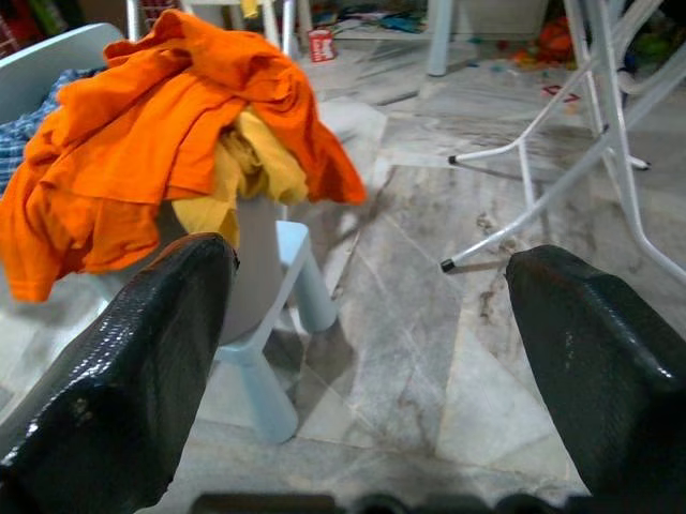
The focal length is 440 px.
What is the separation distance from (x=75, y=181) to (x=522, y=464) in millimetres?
809

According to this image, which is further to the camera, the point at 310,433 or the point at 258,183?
the point at 310,433

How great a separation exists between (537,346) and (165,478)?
2.86 inches

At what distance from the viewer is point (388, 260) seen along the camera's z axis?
45.01 inches

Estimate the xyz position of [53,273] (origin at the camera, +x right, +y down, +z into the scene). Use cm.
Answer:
(-27.0, 1.9, 39.7)

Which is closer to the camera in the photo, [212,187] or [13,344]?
[212,187]

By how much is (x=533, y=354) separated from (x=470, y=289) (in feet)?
3.28

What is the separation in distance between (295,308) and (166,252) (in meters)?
0.97

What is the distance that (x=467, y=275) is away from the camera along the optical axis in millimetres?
1087

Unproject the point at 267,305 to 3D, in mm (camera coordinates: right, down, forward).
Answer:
(-120, 83, 676)

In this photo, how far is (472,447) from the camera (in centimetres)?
79.5

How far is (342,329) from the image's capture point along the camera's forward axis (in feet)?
3.27

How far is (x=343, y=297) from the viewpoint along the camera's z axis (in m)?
1.06

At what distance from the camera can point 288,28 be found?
947 millimetres

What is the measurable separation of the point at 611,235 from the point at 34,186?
125.1 cm

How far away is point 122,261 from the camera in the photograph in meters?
0.40

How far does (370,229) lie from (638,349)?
3.858ft

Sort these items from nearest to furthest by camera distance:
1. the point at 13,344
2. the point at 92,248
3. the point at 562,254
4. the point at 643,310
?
the point at 643,310
the point at 562,254
the point at 92,248
the point at 13,344

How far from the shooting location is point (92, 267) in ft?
1.30

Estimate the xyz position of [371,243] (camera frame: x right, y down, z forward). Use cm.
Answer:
(7.4, -2.6, 119.4)

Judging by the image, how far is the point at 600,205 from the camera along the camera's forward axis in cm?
123.9

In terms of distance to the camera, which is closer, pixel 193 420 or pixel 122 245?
pixel 193 420

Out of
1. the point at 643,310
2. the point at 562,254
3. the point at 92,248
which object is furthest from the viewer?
the point at 92,248
